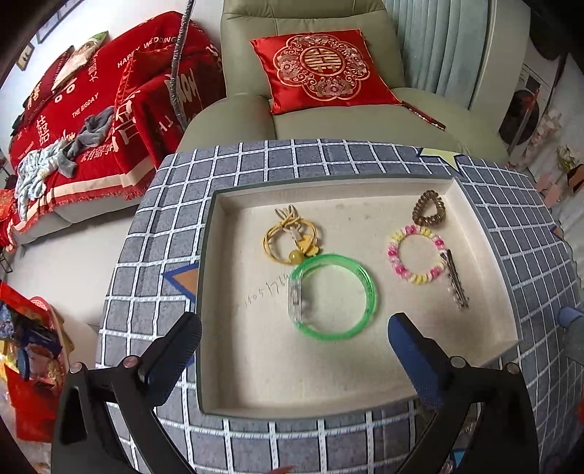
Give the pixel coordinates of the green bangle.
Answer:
(334,297)

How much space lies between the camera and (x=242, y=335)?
0.583 feet

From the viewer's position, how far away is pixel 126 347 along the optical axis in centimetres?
17.5

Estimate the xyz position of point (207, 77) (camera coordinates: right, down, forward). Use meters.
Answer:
(-0.431, -0.853, 0.810)

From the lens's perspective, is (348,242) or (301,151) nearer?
(348,242)

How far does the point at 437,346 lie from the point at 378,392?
0.108m

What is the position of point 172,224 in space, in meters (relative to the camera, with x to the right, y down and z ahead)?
(-0.154, -0.031, 0.252)

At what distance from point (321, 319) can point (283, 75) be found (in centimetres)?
70.1

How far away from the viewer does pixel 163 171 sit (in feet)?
0.991

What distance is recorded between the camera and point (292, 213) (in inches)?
9.05

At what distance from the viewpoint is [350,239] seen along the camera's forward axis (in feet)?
0.719

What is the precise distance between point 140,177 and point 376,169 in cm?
75.2

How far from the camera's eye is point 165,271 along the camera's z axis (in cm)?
21.7

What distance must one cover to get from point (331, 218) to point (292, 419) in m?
0.190

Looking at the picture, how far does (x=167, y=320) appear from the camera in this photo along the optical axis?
0.190m

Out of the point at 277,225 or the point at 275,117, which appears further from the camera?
the point at 275,117

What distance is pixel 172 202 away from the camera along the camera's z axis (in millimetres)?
271

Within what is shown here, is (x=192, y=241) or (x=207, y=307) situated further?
(x=192, y=241)
